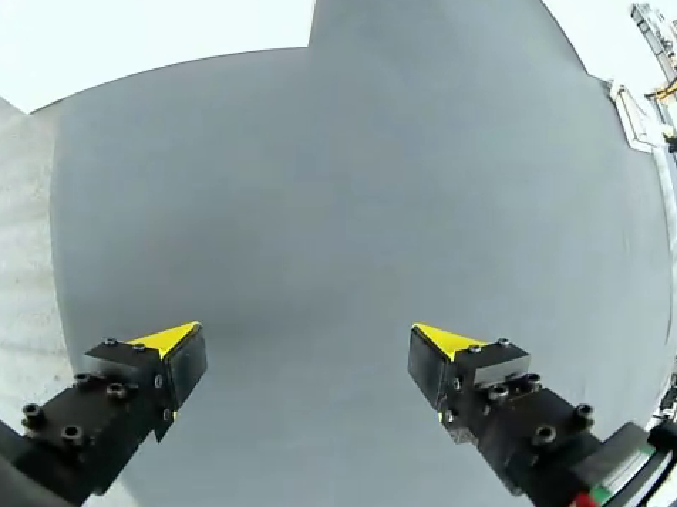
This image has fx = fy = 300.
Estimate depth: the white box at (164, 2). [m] 0.149
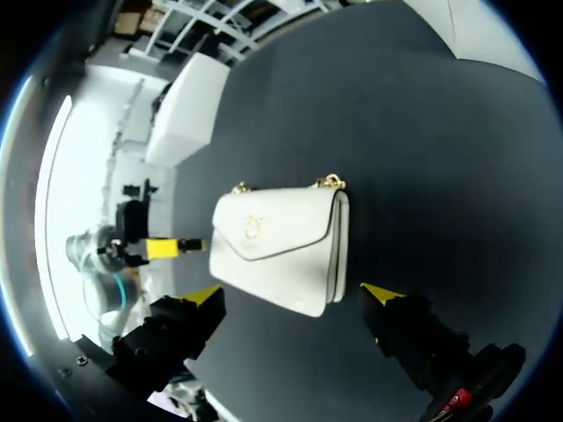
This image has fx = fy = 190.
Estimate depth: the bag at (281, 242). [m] 0.197
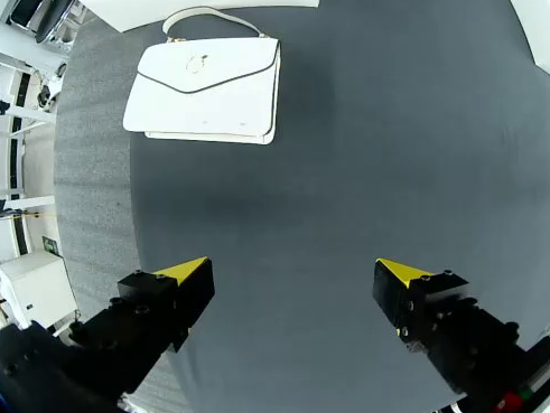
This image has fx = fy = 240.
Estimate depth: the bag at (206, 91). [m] 0.241
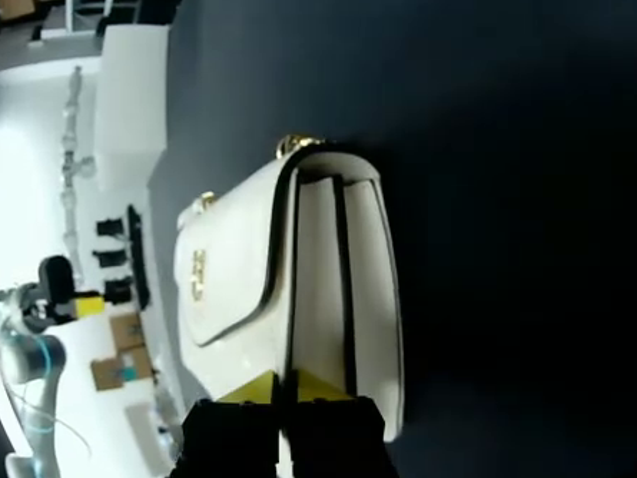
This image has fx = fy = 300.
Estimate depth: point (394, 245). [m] 0.136
